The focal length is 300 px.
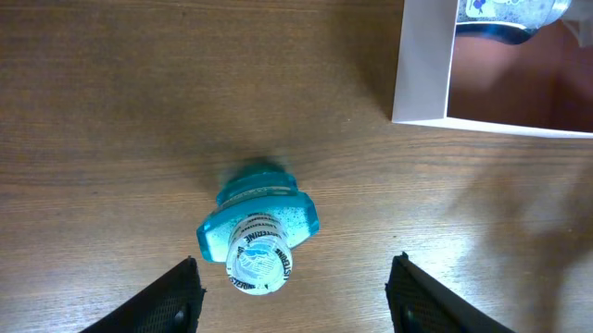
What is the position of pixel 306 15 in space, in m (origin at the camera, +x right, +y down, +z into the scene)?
(0.009, -0.151, 0.297)

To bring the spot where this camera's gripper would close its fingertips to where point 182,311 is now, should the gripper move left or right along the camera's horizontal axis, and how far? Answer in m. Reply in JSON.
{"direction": "left", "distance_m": 0.030}

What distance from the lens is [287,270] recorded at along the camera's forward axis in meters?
0.143

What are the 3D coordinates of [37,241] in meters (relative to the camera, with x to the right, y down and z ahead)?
(-0.253, 0.073, 0.290)

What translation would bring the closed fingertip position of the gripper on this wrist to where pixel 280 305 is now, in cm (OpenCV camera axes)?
(-1.8, 11.8, 23.2)

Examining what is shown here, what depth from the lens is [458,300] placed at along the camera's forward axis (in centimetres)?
6.6

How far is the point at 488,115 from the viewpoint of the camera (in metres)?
0.329

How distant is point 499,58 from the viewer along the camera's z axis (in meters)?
0.325

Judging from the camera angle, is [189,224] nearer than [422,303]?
No

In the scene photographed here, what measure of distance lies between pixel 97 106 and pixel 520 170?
45.6 cm

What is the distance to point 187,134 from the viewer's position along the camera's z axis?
0.296m

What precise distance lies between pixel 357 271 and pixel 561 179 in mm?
267

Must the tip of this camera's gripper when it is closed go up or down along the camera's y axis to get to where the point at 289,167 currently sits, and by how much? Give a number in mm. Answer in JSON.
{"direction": "up", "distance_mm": 33}

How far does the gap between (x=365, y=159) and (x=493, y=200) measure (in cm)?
16.2

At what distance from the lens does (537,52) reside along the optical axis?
1.079 feet

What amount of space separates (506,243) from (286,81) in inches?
12.47

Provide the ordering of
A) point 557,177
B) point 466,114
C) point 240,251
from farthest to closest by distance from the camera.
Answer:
1. point 557,177
2. point 466,114
3. point 240,251

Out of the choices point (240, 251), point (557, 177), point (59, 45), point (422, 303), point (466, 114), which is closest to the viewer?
point (422, 303)

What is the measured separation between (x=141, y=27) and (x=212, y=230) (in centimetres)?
22.0

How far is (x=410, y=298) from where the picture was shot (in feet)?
0.254

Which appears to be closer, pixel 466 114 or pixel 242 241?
pixel 242 241

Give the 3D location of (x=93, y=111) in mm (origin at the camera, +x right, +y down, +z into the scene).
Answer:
(-194, -53, 283)

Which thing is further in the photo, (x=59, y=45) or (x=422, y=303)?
(x=59, y=45)

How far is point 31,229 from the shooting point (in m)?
0.288

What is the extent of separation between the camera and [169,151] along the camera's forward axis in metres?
0.295

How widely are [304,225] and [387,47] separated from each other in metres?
0.223

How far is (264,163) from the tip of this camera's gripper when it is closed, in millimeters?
218
